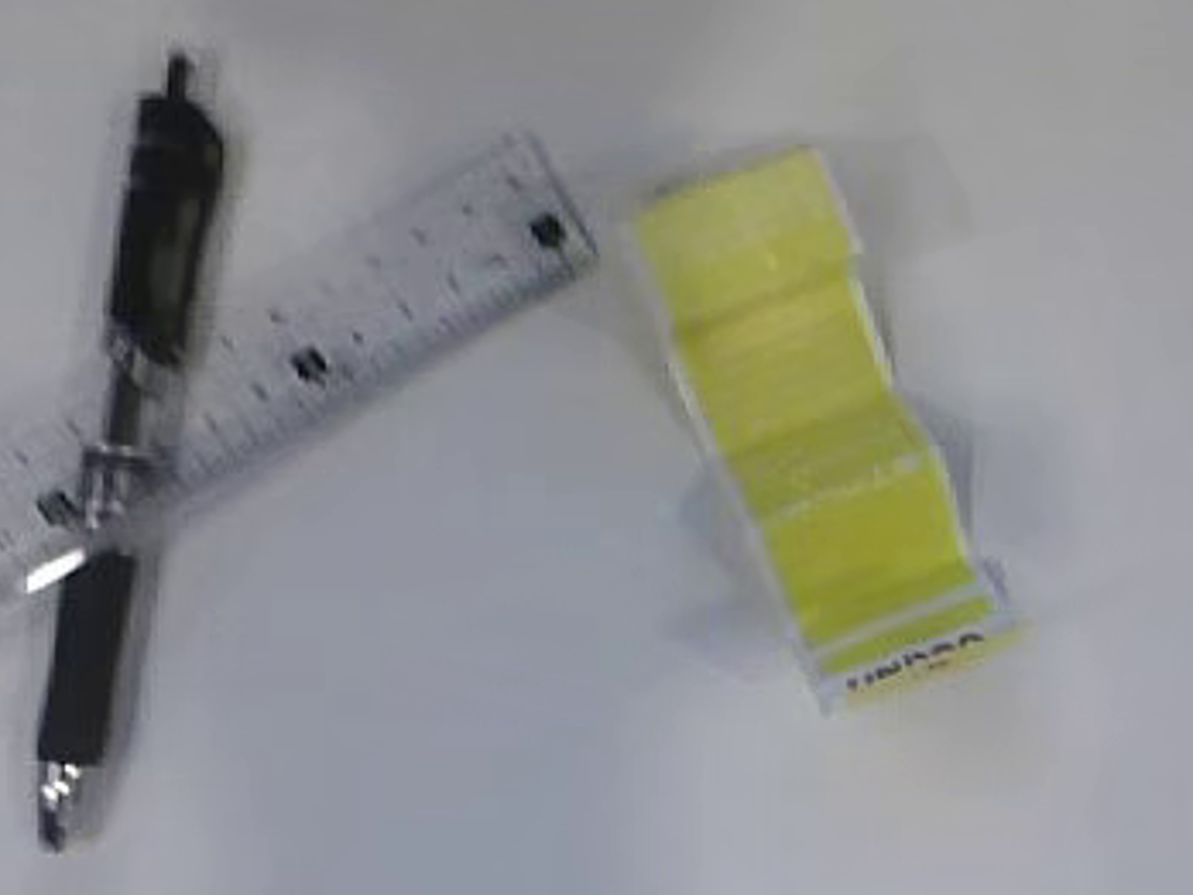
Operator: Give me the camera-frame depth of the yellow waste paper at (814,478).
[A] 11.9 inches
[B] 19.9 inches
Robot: [A] 11.9 inches
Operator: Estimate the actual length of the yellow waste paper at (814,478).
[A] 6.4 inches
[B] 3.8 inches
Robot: [B] 3.8 inches
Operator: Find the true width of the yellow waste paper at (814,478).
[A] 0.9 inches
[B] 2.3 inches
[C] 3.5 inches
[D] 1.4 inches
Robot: [D] 1.4 inches
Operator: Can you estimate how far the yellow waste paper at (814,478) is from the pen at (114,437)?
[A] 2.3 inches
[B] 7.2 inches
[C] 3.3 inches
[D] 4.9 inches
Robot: [D] 4.9 inches
